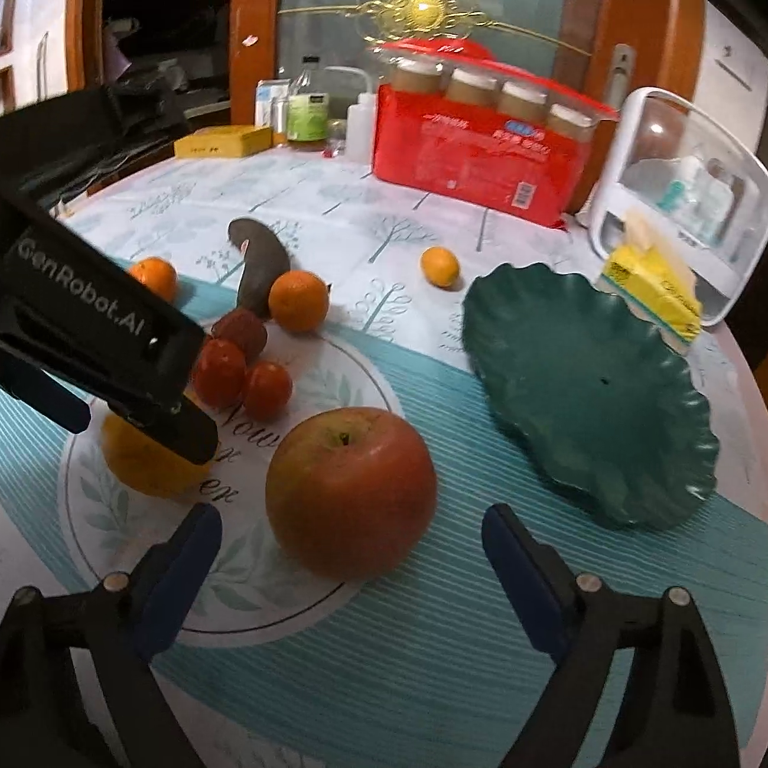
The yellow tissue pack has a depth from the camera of 11 inches.
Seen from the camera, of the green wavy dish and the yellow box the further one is the yellow box.
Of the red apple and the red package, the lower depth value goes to the red apple.
